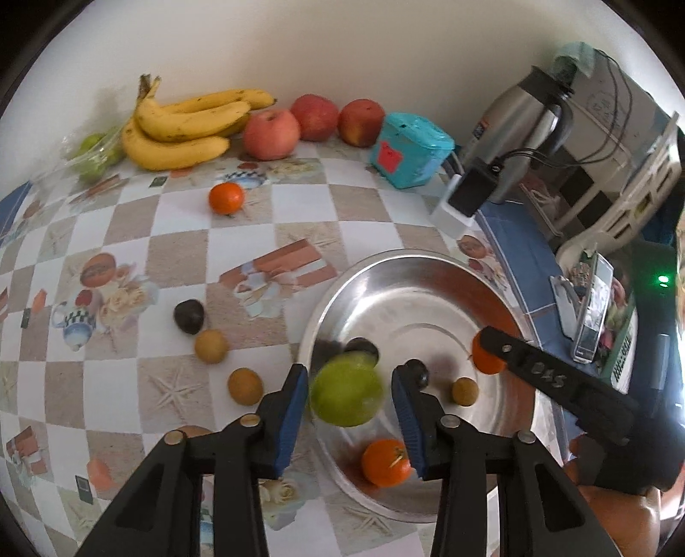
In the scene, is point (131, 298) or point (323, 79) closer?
point (131, 298)

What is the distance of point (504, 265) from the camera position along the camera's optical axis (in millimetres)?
323

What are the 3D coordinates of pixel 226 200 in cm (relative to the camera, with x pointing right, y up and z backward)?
(-11.4, 9.6, -21.8)

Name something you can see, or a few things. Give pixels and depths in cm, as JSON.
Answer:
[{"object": "green mango", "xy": [346, 393], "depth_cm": 11.4}, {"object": "bananas", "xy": [189, 124], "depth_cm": 21.8}, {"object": "steel bowl", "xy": [428, 274], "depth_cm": 24.9}]

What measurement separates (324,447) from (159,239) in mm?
240

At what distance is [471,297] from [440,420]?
0.208m

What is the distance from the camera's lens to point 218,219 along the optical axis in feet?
0.775

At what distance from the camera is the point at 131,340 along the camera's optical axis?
16.6cm

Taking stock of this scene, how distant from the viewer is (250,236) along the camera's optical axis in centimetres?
23.7

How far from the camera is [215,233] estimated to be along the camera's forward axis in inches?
9.00

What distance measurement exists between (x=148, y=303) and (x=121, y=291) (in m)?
0.038

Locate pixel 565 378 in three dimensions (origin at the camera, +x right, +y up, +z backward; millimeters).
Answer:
(100, -35, -86)

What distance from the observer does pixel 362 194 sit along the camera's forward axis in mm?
303

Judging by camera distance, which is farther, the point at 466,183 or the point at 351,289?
the point at 466,183

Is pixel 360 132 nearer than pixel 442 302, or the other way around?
pixel 442 302

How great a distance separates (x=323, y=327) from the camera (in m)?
0.188

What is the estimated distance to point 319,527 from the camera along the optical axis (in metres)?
0.143

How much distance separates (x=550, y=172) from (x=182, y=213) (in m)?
0.902
